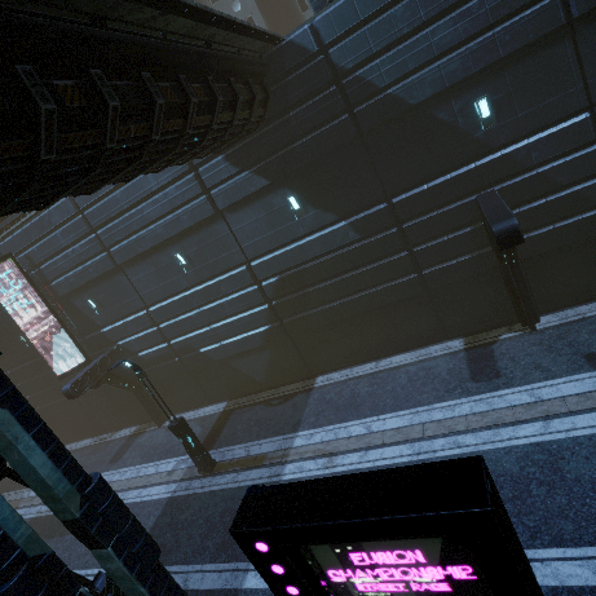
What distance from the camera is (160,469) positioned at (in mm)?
17636

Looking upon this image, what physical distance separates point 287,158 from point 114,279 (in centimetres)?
1030

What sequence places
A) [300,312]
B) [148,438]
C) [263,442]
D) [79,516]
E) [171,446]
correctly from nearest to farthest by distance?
1. [79,516]
2. [263,442]
3. [300,312]
4. [171,446]
5. [148,438]

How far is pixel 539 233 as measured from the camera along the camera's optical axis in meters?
13.8

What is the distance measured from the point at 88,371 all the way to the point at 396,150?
16.1m

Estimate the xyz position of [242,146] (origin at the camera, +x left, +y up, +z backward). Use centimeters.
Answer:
(203, 539, -1486)

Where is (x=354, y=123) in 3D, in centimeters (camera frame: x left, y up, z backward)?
(-185, 579, -1405)

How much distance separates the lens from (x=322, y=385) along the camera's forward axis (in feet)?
57.9

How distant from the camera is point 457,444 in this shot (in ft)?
37.9

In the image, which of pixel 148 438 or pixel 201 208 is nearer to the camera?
pixel 201 208

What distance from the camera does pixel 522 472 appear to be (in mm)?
9915

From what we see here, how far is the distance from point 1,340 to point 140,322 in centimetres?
1035

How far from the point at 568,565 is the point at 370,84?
42.7 ft

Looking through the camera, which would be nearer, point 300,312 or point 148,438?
point 300,312

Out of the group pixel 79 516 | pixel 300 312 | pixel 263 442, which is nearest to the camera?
pixel 79 516

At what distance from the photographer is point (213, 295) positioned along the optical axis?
1790cm

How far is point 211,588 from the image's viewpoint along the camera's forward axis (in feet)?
35.6

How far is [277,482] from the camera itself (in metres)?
13.5

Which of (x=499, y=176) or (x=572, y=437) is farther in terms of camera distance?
(x=499, y=176)

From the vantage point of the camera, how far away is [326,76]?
1330 centimetres

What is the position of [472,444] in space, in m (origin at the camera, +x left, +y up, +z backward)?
(-4.67, -3.96, -11.31)

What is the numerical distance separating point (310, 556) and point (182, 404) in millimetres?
19260

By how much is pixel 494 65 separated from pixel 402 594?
13556 millimetres
